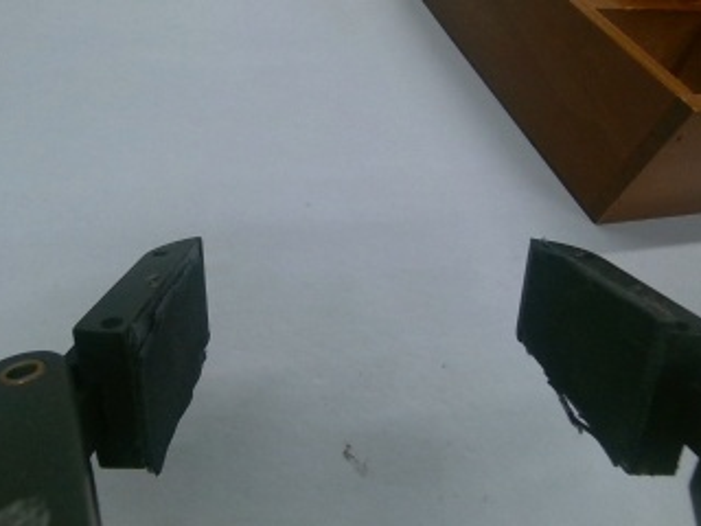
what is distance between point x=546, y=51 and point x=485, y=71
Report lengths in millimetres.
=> 42 mm
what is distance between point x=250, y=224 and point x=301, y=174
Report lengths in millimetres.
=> 32 mm
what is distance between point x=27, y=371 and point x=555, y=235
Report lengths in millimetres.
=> 169 mm
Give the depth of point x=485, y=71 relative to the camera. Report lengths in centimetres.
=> 23.6 cm
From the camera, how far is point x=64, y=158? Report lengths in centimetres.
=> 16.3 cm
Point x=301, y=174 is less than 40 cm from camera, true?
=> yes
